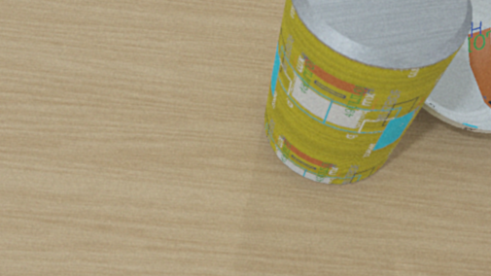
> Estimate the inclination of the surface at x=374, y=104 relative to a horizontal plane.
~90 deg
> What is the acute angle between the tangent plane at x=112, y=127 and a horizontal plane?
~0 deg
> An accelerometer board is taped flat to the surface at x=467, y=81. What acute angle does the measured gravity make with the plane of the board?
~90 deg
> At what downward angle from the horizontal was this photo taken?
~61 deg
